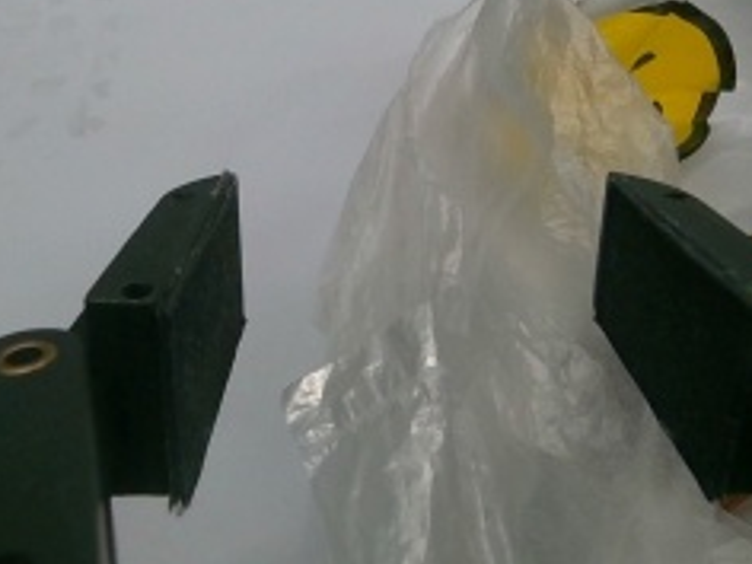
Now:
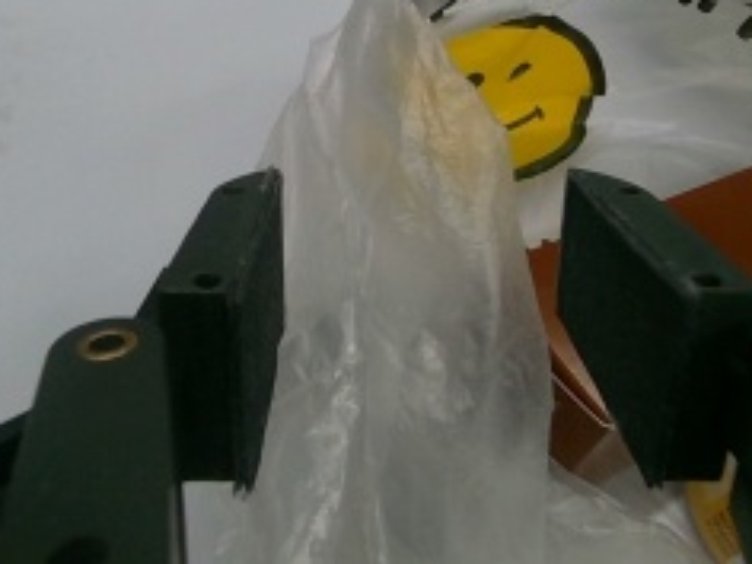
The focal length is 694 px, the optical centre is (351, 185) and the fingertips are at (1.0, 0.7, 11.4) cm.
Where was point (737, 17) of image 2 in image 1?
out of view
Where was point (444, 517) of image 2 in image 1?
[599, 557]
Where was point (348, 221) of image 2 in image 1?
[475, 224]
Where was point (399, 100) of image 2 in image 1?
[550, 93]
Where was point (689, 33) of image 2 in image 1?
out of view
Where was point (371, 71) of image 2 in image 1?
[514, 60]
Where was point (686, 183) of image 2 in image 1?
out of view
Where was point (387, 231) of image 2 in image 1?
[532, 236]
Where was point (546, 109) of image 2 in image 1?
[665, 104]
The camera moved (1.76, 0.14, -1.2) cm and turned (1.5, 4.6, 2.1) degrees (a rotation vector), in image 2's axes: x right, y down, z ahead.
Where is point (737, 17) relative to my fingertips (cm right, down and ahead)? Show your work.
Same point in image 1: out of view, so can't triangulate
Depth by eye: about 25.2 cm
Right of the camera: about 14.2 cm
Down from the camera: about -6.2 cm
From the fingertips = (right, down, depth) - fingertips = (14.2, -6.2, 25.2) - (1.0, 0.7, 11.4) = (13.2, -6.9, 13.8) cm
Between the fingers? no
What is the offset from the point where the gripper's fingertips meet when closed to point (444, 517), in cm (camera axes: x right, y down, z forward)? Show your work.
Same point in image 1: (599, 557)
Lens distortion: small
Without the rotation = (599, 557) rotated by (-1.5, -4.6, -2.1) degrees = (554, 562)
Shift in x = 554 - 444 = 110 px
Pixels from centre = 554 - 351 = 203 px
Depth = (focal length * move right - pixels from centre * move ahead) / shift = (694 * 1.76 - 203 * (-1.2)) / 110 = (1221.44 - (-243.6)) / 110 = 1465.04 / 110 = 13.3 cm
Right of the camera = (x - centre x) * depth / focal length = (444 - 351) * 13.3 / 694 = 1.8 cm
Down from the camera = (y - centre y) * depth / focal length = (517 - 185) * 13.3 / 694 = 6.4 cm
From the fingertips = (right, down, depth) - fingertips = (1.8, 6.4, 13.3) - (1.0, 0.7, 11.4) = (0.8, 5.7, 1.9) cm
Between the fingers? no
